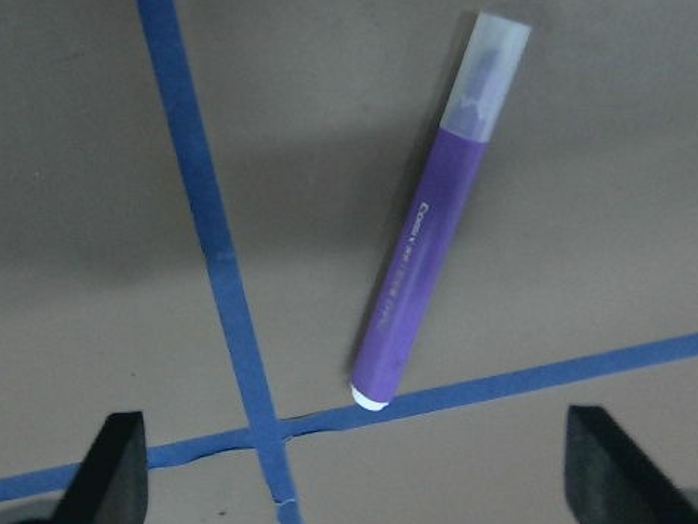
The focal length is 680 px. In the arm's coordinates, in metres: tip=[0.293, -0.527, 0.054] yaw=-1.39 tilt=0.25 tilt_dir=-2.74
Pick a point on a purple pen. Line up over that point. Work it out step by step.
Purple pen: pixel (496, 45)
Going straight down, the gripper lands at: (325, 291)
Gap right in the image ~ 0.049 m
Gap up in the image ~ 0.078 m
Image right, in the arm's axes = (cos(yaw), sin(yaw)) = (cos(-1.39), sin(-1.39)) = (0.180, -0.984)
Image up, in the arm's axes = (-sin(yaw), cos(yaw)) = (0.984, 0.180)
Move = gap right * image right + gap up * image up = 0.049 * (0.180, -0.984) + 0.078 * (0.984, 0.180) = (0.086, -0.034) m
Target = tip + move = (0.293, -0.527) + (0.086, -0.034) = (0.379, -0.561) m
Distance to move = sqrt(0.086**2 + (-0.034)**2) = 0.092 m
Already lined up (within 0.02 m)? 0.092 >= 0.02, so no
